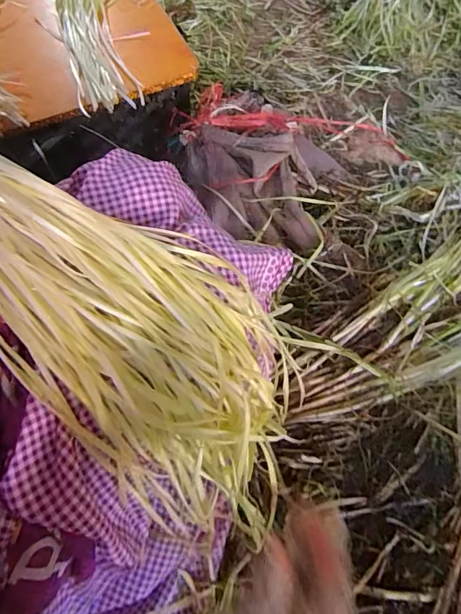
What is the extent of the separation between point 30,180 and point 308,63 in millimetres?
1035

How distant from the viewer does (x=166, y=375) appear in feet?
1.388

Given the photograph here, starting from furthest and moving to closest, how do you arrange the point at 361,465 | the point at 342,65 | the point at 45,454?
the point at 342,65
the point at 361,465
the point at 45,454

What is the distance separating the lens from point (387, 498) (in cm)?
59.0

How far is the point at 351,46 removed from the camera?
112.3 cm

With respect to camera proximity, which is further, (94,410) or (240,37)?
(240,37)

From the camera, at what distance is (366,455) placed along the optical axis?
2.031 feet

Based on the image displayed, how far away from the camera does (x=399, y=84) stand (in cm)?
107.0

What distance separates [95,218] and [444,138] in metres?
0.866

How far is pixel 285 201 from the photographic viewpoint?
728 millimetres

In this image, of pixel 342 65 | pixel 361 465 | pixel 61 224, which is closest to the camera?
pixel 61 224

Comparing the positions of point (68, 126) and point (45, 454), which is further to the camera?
point (68, 126)

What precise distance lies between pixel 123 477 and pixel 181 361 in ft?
0.420

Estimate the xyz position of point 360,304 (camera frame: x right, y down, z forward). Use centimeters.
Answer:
(19.2, -1.6, 65.1)

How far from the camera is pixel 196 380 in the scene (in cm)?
44.5

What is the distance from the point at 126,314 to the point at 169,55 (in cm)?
53.2

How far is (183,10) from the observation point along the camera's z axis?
1.147 m

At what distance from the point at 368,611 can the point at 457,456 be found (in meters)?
0.199

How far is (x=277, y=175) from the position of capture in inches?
29.99

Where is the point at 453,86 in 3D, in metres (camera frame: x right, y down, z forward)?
(0.600, -0.605, 1.043)

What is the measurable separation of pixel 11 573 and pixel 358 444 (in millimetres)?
423

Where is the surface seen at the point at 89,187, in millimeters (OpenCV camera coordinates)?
(-159, -138, 437)

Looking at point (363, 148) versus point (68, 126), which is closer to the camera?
point (68, 126)
